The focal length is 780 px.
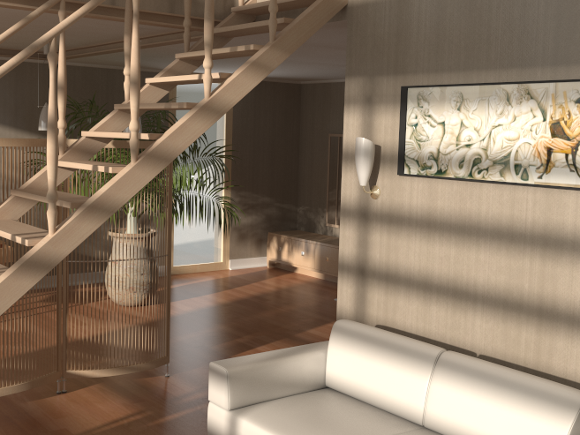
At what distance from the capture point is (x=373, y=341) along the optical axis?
3934 millimetres

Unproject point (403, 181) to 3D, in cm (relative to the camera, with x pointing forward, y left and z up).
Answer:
(433, -63, 20)

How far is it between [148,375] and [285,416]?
206 centimetres

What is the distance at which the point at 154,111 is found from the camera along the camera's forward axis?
813cm

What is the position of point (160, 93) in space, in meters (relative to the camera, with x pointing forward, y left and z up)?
(4.95, 0.82, 0.78)

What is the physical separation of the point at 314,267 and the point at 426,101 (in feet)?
17.4

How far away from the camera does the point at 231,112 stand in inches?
378

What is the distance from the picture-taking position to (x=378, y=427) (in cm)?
358

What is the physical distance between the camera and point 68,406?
4842mm

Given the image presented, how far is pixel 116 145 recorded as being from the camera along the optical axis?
16.4 feet

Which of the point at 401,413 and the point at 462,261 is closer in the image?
the point at 401,413

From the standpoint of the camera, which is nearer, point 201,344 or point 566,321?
point 566,321

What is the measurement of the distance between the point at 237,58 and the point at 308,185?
3.20 m

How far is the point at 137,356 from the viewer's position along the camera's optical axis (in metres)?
5.93

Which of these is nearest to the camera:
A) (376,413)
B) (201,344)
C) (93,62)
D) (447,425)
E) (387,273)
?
(447,425)

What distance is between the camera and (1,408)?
4775 millimetres

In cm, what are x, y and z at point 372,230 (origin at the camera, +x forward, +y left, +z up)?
(454, -48, -8)

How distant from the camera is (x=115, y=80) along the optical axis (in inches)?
339

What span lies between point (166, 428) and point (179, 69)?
87.6 inches

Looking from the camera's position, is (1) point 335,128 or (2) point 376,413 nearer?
(2) point 376,413

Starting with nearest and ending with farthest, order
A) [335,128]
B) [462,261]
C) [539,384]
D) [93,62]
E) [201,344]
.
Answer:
[539,384], [462,261], [201,344], [93,62], [335,128]

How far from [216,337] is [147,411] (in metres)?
1.80

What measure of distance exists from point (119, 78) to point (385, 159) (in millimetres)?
5007
